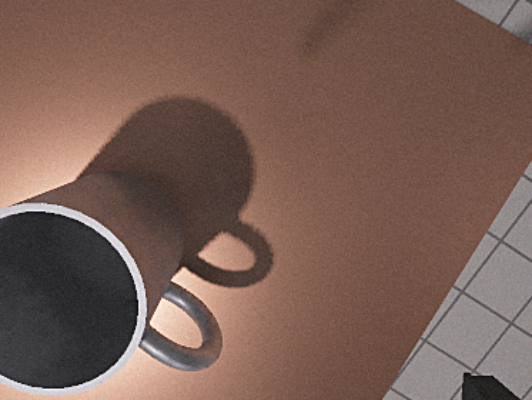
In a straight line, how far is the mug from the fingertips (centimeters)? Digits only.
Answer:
21.6
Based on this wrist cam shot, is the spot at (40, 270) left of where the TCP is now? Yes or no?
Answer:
Yes
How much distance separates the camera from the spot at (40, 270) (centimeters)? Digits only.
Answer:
26.6
